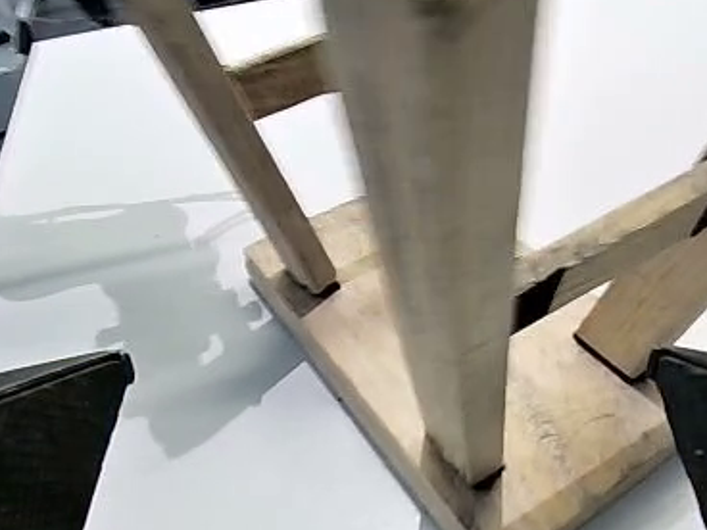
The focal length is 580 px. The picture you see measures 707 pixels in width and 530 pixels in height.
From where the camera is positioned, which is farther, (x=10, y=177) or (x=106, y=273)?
(x=10, y=177)

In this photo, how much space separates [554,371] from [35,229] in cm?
38.9

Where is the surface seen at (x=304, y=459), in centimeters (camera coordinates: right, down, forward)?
(-2.5, 9.8, 28.7)

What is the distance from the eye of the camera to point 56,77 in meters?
0.636

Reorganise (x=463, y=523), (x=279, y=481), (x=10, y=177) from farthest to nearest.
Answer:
(x=10, y=177) > (x=279, y=481) > (x=463, y=523)

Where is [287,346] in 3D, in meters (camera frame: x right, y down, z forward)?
(-0.039, 0.048, 0.342)

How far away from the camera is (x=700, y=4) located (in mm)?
572

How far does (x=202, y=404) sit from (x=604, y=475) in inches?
8.25

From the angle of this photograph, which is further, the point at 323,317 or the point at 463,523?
the point at 323,317

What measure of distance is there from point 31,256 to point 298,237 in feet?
0.791

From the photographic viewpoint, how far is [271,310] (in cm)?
36.7

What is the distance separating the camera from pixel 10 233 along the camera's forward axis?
45.8 centimetres

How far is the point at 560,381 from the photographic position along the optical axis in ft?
0.869

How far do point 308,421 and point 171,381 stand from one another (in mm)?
88

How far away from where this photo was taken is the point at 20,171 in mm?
518

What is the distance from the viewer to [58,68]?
25.63 inches

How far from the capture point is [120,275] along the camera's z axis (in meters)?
0.409

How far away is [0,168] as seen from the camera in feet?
1.720

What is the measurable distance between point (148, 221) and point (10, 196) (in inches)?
5.08

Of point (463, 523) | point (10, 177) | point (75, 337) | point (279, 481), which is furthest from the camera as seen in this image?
point (10, 177)

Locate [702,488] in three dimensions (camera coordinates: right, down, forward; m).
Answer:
(0.051, 0.033, 0.079)

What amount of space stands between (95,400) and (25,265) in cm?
38.8

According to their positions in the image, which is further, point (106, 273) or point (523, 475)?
point (106, 273)
